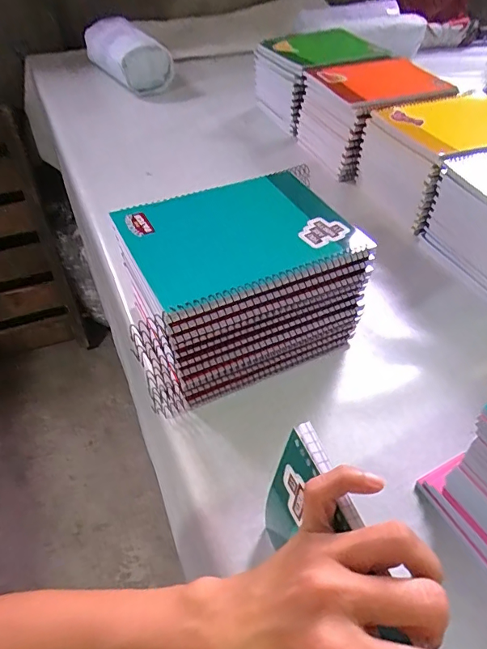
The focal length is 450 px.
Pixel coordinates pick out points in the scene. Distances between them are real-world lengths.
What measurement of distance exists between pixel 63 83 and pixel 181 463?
87.3 centimetres

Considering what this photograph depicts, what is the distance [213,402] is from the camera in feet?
1.43

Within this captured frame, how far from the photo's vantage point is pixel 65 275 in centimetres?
133.1

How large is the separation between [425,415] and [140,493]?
0.93 m

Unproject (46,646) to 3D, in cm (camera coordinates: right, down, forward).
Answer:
(-10.8, 17.6, 24.6)

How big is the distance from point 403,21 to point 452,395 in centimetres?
95.7

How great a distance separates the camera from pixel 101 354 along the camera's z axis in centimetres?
143.2

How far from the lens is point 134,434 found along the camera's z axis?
4.179ft

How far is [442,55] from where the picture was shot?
45.92 inches

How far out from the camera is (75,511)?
45.29 inches

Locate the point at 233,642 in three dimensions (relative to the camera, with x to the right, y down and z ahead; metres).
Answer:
(-0.005, 0.150, 0.212)

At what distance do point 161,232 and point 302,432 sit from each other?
294 millimetres

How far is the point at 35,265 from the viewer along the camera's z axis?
131.8cm

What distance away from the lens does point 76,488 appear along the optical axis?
3.898 feet

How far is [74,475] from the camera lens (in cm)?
121.1

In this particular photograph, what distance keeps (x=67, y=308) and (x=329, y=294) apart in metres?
1.19

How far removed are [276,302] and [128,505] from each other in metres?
0.97

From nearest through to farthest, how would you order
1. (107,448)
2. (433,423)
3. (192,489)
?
(192,489) → (433,423) → (107,448)

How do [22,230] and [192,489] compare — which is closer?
[192,489]

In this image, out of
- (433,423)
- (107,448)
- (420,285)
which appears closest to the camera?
(433,423)

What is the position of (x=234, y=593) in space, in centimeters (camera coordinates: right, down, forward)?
(-0.5, 13.8, 23.0)

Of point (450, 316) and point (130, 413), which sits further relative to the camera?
point (130, 413)

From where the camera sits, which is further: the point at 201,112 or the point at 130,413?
the point at 130,413
